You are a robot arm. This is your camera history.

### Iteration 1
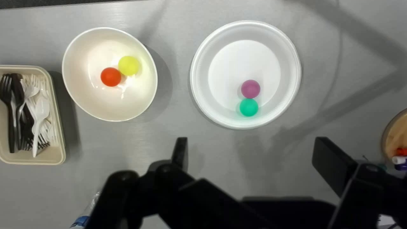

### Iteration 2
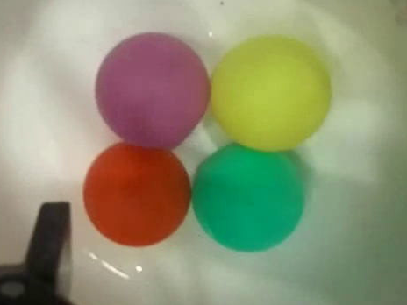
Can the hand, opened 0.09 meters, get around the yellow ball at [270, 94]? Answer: yes
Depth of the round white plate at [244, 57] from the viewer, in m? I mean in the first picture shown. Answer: 0.49 meters
